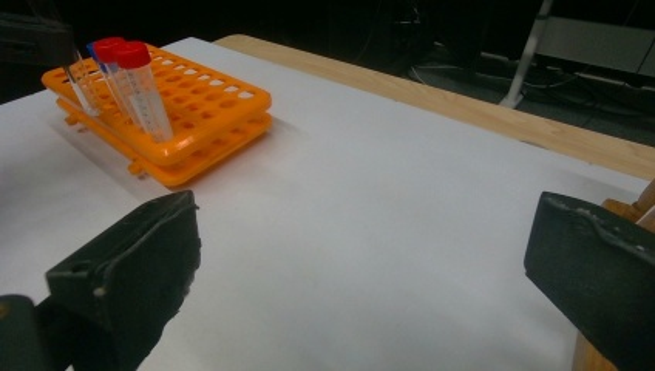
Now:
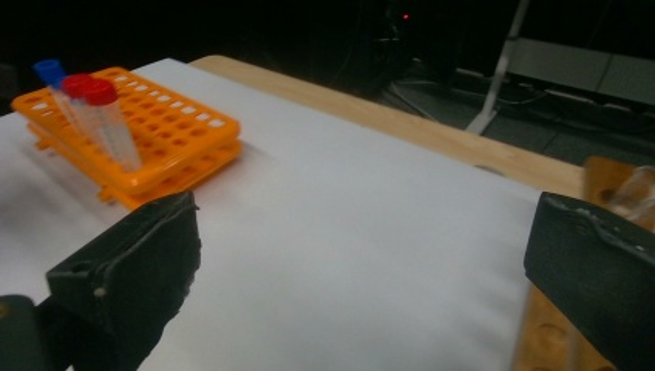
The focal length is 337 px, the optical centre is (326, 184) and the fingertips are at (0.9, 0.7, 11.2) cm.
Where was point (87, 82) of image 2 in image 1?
[119, 44]
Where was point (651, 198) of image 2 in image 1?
out of view
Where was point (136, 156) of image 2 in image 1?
[167, 126]
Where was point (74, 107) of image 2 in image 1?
[105, 74]
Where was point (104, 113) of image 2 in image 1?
[136, 78]
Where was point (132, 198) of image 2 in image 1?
[162, 170]
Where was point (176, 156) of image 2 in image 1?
[206, 129]
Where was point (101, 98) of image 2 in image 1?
[134, 59]
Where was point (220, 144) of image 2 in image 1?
[249, 117]
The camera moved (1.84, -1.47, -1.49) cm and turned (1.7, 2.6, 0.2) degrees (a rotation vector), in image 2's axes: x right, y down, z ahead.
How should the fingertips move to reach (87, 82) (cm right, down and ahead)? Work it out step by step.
Match in image 1: (119, 44)
Lens distortion: small
Corrected for the turn = (119, 44) rotated by (-1.7, -2.6, -0.2) degrees = (99, 52)
Parallax in y = 52 - 82 = -30 px
Pixels from centre = 52 - 184 = -132 px
Depth = (focal length · move down - pixels from centre · move ahead) / parallax = (337 · (-1.47) - (-132) · (-1.49)) / (-30) = (-495.39 - 196.68) / (-30) = -692.07 / (-30) = 23.1 cm
Right of the camera ≈ -16.6 cm
Down from the camera ≈ -7.1 cm
From the fingertips = (right, down, depth) - fingertips = (-16.6, -7.1, 23.1) - (0.9, 0.7, 11.2) = (-17.5, -7.8, 11.9) cm
If I closed now, would that point be between the fingertips? no
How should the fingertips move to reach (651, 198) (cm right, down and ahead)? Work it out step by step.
Match in image 1: out of view, so can't triangulate
Depth by eye ≈ 17.4 cm
Right of the camera = (x - centre x) · depth / focal length = (651 - 326) · 17.4 / 337 = 16.8 cm
Down from the camera = (y - centre y) · depth / focal length = (198 - 184) · 17.4 / 337 = 0.7 cm
From the fingertips = (right, down, depth) - fingertips = (16.8, 0.7, 17.4) - (0.9, 0.7, 11.2) = (15.9, 0.0, 6.2) cm
If I closed now, would that point be between the fingertips? no
